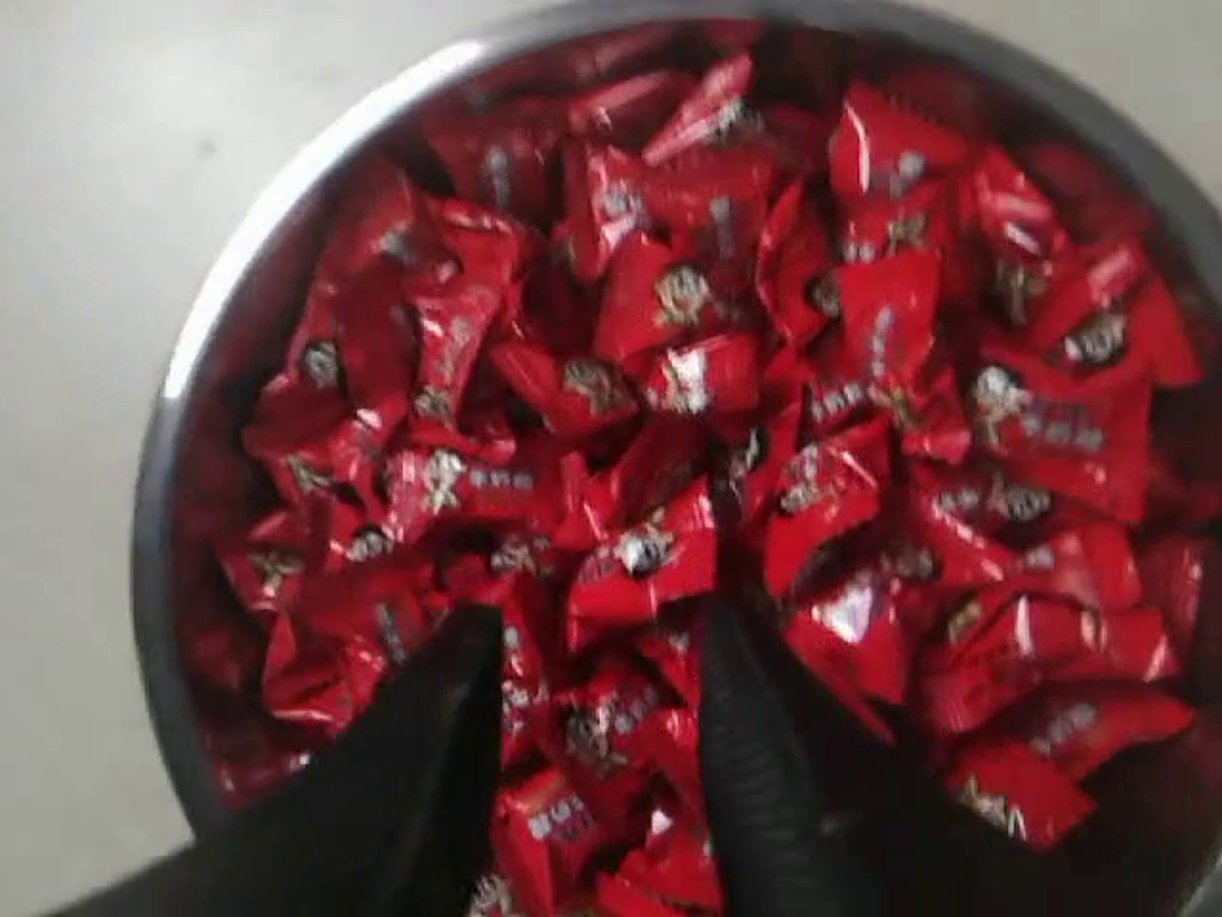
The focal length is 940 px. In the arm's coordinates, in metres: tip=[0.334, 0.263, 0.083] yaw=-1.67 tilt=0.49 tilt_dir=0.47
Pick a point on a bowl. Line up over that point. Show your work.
Bowl: pixel (182, 440)
Spot straight below the gripper: (685, 606)
Error right in the image ≈ -0.115 m
Error up in the image ≈ 0.031 m
Image right, in the arm's axes = (cos(yaw), sin(yaw)) = (cos(-1.67), sin(-1.67)) = (-0.099, -0.995)
Image up, in the arm's axes = (-sin(yaw), cos(yaw)) = (0.995, -0.099)
Move = error right × image right + error up × image up = -0.115 × (-0.099, -0.995) + 0.031 × (0.995, -0.099) = (0.042, 0.111) m
Target = tip + move = (0.334, 0.263) + (0.042, 0.111) = (0.376, 0.374) m
Length of the move = √(0.042² + 0.111²) = 0.119 m
Lined up to begin with (within 0.02 m)? 0.119 ≥ 0.02, so no
